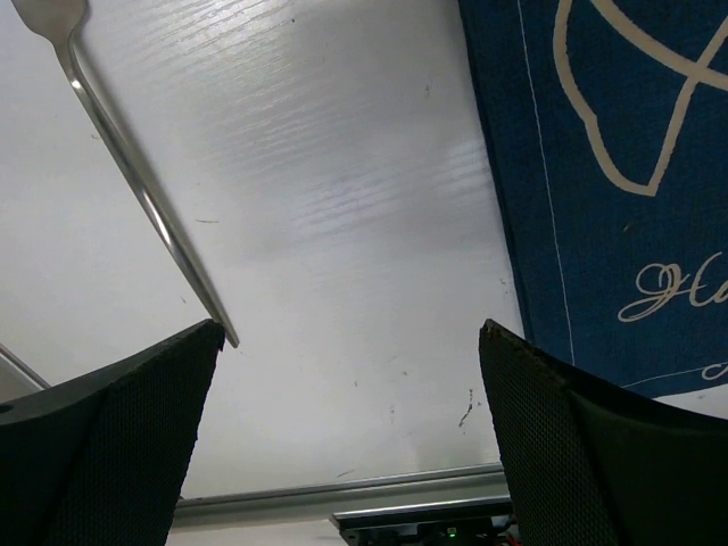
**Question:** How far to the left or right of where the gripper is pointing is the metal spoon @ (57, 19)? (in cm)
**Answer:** My estimate is 10.6 cm to the left.

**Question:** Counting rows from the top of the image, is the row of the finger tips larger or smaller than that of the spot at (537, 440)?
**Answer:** The row number is smaller for the finger tips.

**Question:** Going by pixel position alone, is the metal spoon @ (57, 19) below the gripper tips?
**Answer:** No.

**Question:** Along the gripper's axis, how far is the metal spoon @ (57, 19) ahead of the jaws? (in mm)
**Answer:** Looks like 90 mm.

